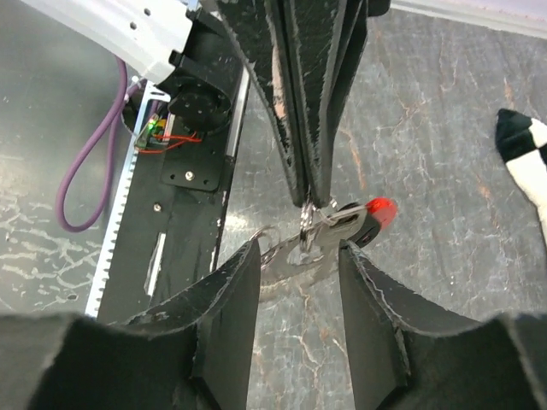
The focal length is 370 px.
The spot at <385, 115> lies at roughly 19.5 in from the camera.
The camera's distance to the spot at <14, 37> comes out to 19.6 in.
Of the spot at <433, 144> and the spot at <211, 279>, the camera is farther from the spot at <433, 144>.
The spot at <342, 135> has a depth from the camera of 19.1 in.
